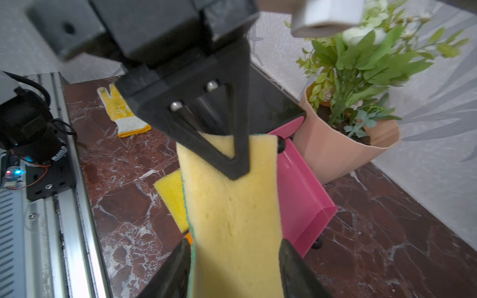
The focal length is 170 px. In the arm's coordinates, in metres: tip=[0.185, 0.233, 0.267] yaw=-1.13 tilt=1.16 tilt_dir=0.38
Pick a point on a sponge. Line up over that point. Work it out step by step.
Sponge: at (232, 206)
Spot straight below the gripper: (231, 249)
Gap right in the picture ≈ -0.001 m
Gap up in the picture ≈ 0.024 m
Picture right, in the arm's axes = (cos(yaw), sin(yaw)) = (cos(-1.13), sin(-1.13)) = (0.427, -0.904)
Picture up, in the arm's axes = (-sin(yaw), cos(yaw)) = (0.904, 0.427)
Move = gap right * picture right + gap up * picture up = -0.001 * (0.427, -0.904) + 0.024 * (0.904, 0.427) = (0.021, 0.011) m
Goal = tip + move = (0.185, 0.233) + (0.021, 0.011) = (0.206, 0.244) m
Distance to move = sqrt(0.021^2 + 0.011^2) = 0.024 m
Already lined up (within 0.02 m)? 0.024 >= 0.02, so no
